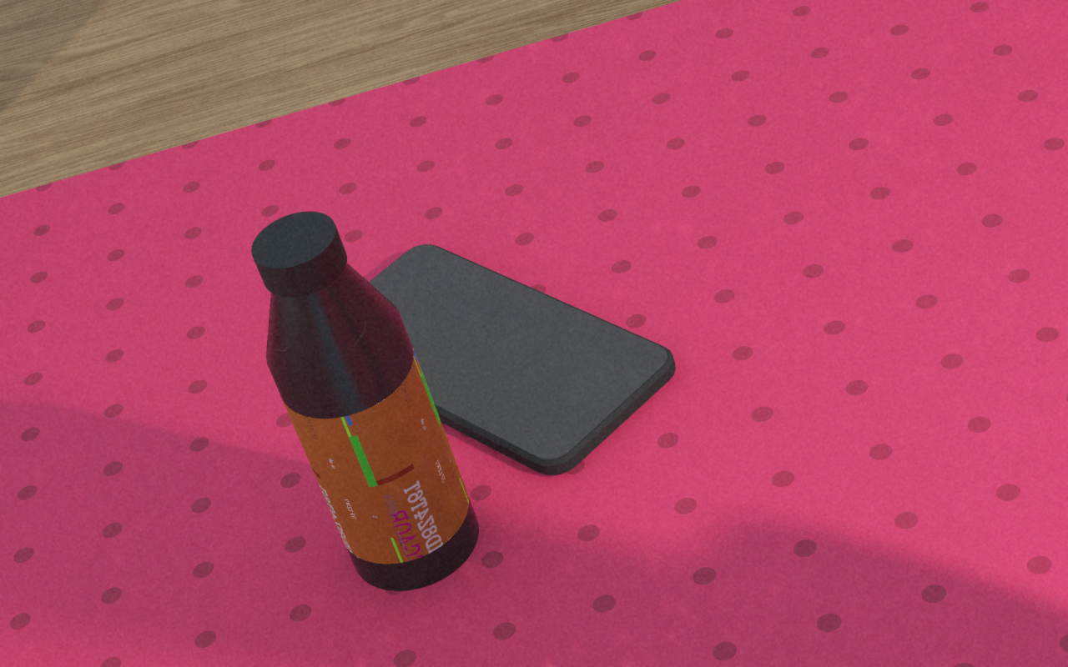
farther from camera: the bottle @ (361, 409) or the surface at (858, 184)?

the surface at (858, 184)

From where the camera sits, does the surface at (755, 617) lie nearer than the surface at (259, 346)?

yes

I want the one farther from the camera, the surface at (436, 356) or the surface at (1037, 664).

the surface at (436, 356)

